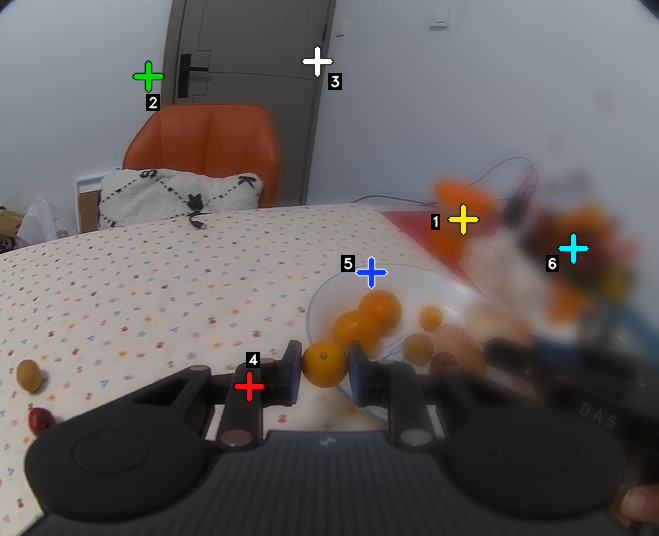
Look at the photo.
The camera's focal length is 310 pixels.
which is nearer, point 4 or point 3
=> Point 4
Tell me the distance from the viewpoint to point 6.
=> About 0.502 m
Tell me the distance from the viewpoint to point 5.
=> About 0.311 m
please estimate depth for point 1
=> About 0.411 m
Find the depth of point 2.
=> About 1.056 m
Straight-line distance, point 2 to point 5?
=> About 1.513 m
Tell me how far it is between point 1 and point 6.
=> About 0.343 m
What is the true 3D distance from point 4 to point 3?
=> About 1.803 m
